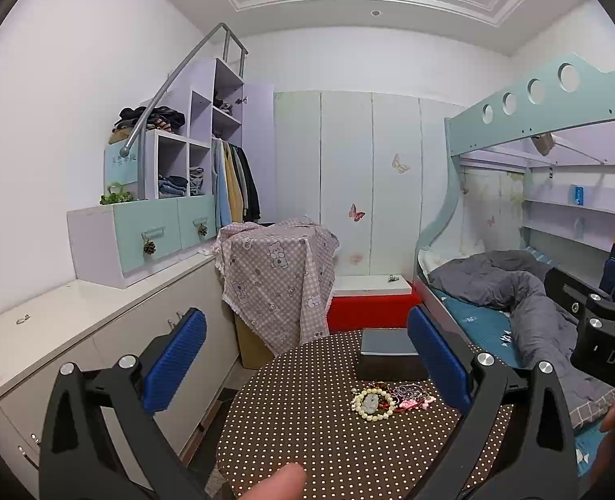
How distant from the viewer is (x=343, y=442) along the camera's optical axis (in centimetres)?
28.5

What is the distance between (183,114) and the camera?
3.254ft

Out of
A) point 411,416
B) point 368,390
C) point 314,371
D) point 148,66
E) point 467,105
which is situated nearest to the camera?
point 411,416

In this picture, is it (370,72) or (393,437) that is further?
(370,72)

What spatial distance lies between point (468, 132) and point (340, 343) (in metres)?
1.566

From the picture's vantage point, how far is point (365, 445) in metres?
0.276

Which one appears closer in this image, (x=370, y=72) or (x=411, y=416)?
(x=411, y=416)

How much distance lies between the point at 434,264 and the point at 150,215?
5.730ft

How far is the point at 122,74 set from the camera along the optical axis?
0.814 metres

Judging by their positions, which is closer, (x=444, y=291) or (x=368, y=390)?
(x=368, y=390)

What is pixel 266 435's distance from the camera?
301 millimetres

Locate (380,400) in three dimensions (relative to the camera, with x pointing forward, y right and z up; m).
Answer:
(0.367, 0.127, -0.264)

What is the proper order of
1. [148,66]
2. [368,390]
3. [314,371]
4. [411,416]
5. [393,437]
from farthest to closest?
1. [148,66]
2. [314,371]
3. [368,390]
4. [411,416]
5. [393,437]

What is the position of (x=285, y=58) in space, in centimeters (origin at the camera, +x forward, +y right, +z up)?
(159.6, -17.8, 155.8)

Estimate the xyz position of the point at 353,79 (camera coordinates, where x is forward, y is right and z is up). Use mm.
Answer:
(1598, 358, 1325)

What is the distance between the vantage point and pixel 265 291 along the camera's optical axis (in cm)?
124.4

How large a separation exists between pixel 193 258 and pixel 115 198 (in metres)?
0.461

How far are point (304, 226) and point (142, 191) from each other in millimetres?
1001

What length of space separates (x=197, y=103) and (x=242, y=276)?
102.0 centimetres

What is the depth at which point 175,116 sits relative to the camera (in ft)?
3.037

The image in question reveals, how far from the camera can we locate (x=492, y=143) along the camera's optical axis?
1025 mm

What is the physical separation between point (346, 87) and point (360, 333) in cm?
178.8

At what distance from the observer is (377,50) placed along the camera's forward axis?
1.507 meters
